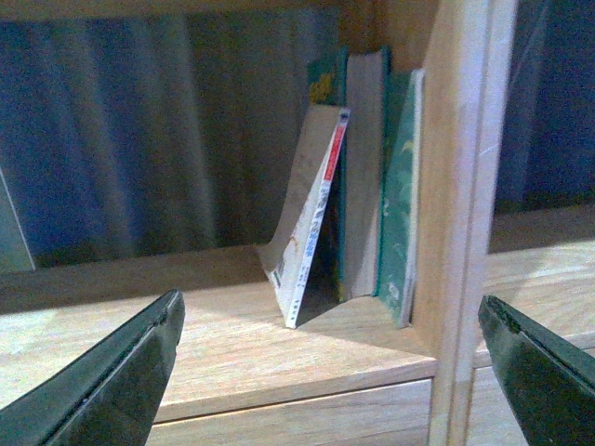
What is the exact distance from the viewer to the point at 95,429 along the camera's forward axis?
0.217 feet

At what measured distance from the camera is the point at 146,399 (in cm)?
8.3

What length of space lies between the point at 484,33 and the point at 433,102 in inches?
2.19

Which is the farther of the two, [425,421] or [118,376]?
[425,421]

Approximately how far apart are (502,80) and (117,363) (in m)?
0.278

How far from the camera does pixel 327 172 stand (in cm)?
35.0

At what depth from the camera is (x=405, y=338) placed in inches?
13.79

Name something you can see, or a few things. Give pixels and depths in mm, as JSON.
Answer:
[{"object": "white paperback", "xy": [311, 218], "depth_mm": 365}]

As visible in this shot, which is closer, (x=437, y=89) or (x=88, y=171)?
(x=437, y=89)

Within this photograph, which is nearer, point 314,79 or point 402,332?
point 402,332

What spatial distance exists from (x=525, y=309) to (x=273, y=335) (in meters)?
0.274

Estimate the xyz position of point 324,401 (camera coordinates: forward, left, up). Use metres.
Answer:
(0.308, -0.023, -0.145)

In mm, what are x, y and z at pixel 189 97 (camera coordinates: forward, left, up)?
(597, 174, 212)

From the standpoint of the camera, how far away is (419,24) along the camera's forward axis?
287mm

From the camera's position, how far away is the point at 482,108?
0.252 metres

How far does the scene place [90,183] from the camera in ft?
2.030

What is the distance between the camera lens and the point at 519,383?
0.085 m
